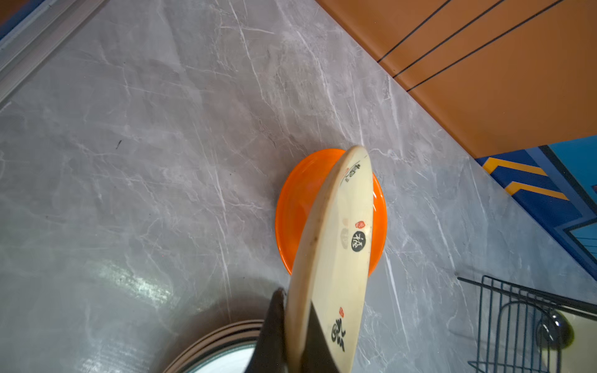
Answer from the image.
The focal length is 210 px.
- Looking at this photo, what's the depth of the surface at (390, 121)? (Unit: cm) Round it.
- It's about 32 centimetres away.
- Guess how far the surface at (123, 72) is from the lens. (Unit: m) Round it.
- I'd estimate 0.20 metres.
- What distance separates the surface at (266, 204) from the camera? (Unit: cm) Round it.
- Looks like 24 centimetres.
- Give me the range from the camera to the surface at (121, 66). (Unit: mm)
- Its depth is about 200 millimetres.
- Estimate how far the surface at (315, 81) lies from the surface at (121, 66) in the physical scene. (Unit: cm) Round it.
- Straight line: 21 centimetres.
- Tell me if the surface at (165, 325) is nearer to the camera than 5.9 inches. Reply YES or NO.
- NO
